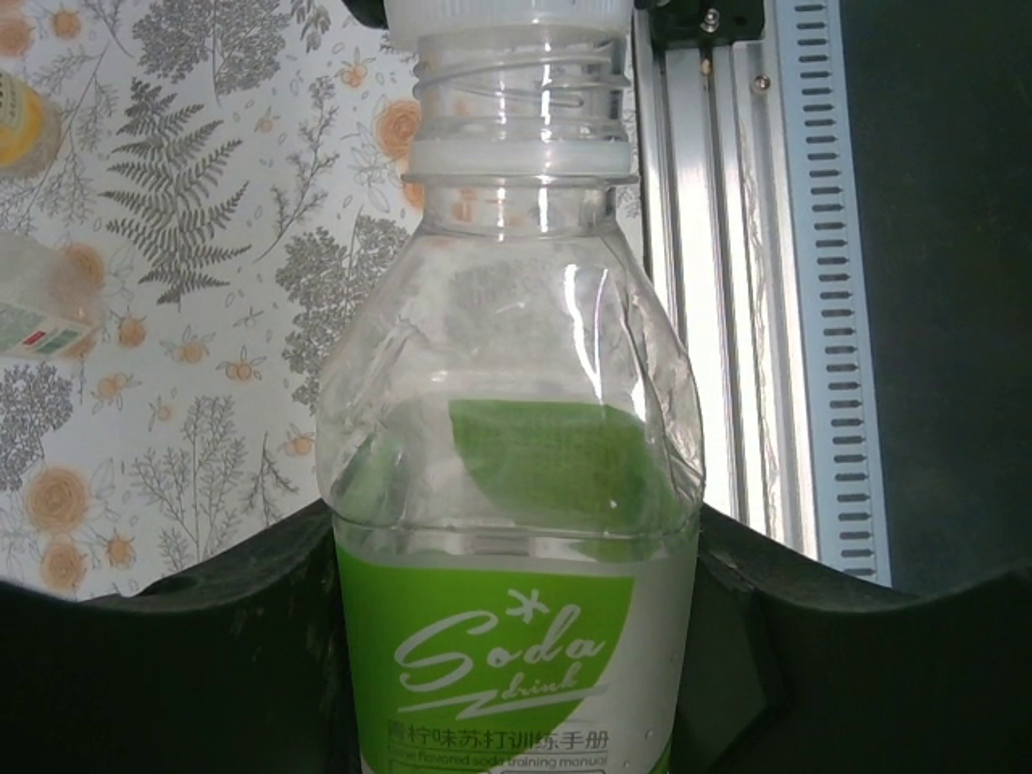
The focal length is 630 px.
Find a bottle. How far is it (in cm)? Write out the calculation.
Location: (29, 120)
Edges: (30, 87), (30, 176)
Span in pixels = 176 - 87 = 89 px
Physical span: about 5.5 cm
Distance = focal length * physical span / span in pixels = 630 * 5.5 / 89 = 38.9 cm
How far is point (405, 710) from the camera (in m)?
0.086
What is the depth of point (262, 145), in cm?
41.3
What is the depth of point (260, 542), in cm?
8.9
